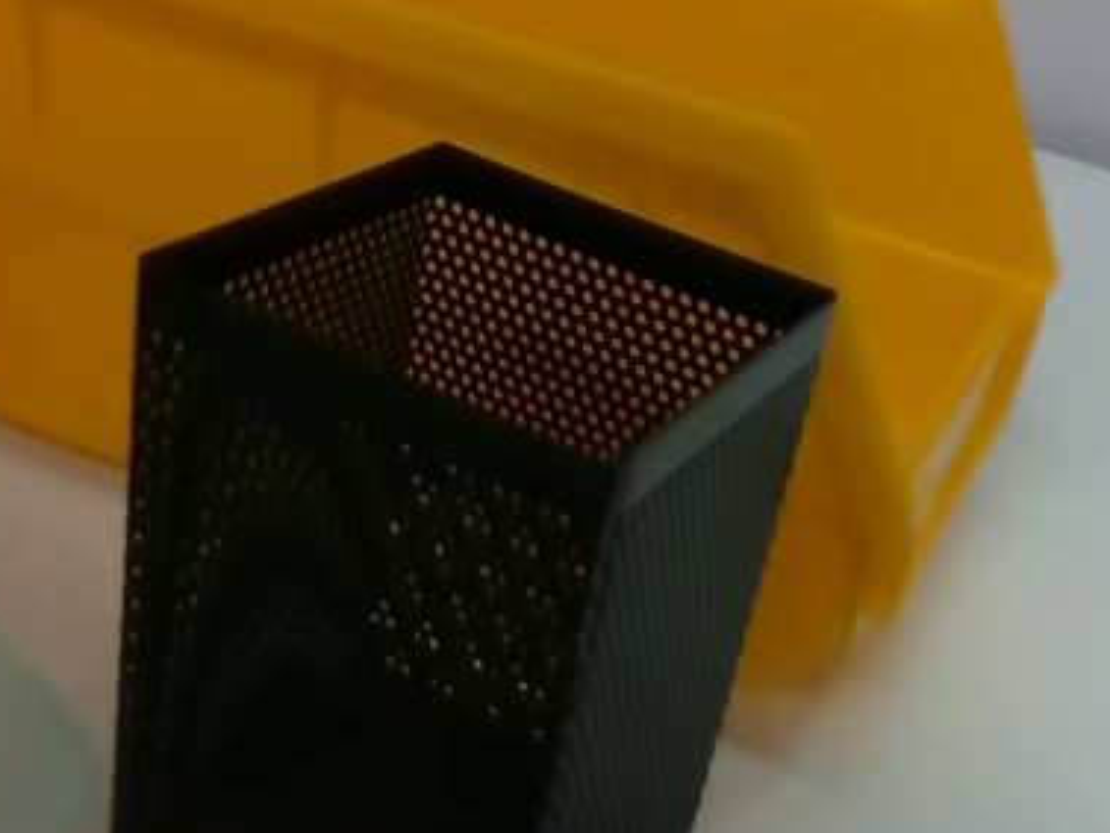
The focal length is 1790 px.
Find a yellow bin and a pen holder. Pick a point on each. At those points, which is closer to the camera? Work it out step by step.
Yellow bin: at (192, 25), depth ≈ 31.9 cm
Pen holder: at (469, 422), depth ≈ 21.2 cm
Depths: 21.2 < 31.9
Answer: pen holder
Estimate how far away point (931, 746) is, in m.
0.357
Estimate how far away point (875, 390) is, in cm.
29.5
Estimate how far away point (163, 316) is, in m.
0.227
